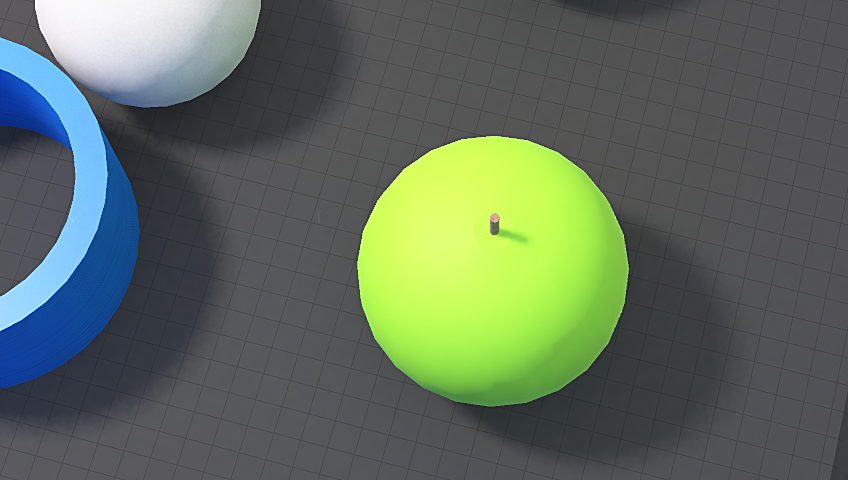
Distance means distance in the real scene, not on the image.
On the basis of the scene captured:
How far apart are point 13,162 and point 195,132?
0.186 ft

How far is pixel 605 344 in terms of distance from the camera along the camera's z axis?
1.519 ft

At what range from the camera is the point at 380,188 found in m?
0.515

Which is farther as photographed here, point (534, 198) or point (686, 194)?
point (686, 194)

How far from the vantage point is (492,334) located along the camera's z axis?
0.436 metres

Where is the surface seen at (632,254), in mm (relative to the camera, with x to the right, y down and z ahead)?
(63, 4, 507)

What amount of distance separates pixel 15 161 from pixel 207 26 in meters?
0.086

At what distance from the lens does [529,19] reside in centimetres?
53.2

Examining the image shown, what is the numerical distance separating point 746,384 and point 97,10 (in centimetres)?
21.5

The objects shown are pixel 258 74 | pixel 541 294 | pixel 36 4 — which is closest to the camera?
pixel 541 294

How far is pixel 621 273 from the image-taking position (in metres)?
0.454

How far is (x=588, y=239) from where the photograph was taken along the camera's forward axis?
0.443 m

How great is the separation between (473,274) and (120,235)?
11.3 cm

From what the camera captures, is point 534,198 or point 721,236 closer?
point 534,198

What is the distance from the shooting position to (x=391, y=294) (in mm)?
445

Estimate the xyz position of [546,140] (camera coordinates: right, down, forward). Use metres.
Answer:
(0.038, -0.031, 0.519)

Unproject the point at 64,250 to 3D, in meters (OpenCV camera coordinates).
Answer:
(-0.098, 0.003, 0.461)

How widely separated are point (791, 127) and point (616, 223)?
0.297ft

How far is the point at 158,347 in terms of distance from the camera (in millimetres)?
501

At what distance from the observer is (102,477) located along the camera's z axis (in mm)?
489

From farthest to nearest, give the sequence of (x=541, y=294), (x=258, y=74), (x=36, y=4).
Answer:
(x=258, y=74), (x=36, y=4), (x=541, y=294)

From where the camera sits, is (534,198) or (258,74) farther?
(258,74)

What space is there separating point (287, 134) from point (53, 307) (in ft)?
0.322
